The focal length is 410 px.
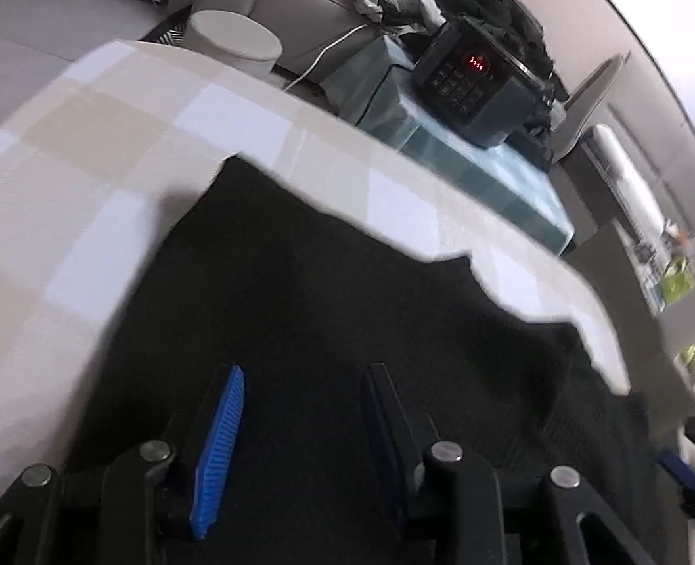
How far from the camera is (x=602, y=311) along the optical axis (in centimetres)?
56.3

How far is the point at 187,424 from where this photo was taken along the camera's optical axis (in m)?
0.088

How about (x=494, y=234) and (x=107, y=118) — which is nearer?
(x=107, y=118)

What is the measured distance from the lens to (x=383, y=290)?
25.5 cm

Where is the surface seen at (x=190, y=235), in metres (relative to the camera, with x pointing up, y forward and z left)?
(0.026, 0.214, 0.088)

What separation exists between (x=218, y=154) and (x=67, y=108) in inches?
4.73

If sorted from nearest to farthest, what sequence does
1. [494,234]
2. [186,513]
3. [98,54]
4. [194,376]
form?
[186,513] < [194,376] < [98,54] < [494,234]

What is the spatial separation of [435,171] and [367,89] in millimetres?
399

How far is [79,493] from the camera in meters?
0.060

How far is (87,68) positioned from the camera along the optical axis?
24.4 centimetres

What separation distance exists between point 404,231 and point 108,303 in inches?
9.69

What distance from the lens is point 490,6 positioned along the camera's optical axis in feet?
5.328

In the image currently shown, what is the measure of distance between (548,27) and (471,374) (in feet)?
9.163

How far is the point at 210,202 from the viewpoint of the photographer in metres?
0.228

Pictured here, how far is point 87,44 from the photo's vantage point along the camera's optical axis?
3.548ft

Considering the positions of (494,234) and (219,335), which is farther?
(494,234)

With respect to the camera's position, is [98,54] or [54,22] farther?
[54,22]

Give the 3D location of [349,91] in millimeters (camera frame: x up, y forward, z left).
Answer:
(648, 1268, -17)

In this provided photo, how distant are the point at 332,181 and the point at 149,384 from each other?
0.226 m

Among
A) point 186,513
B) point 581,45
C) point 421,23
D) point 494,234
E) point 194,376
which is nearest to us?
point 186,513

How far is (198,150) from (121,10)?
179.0cm

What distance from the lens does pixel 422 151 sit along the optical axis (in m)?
0.882

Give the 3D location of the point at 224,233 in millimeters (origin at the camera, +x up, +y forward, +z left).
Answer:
(28, 223, 70)
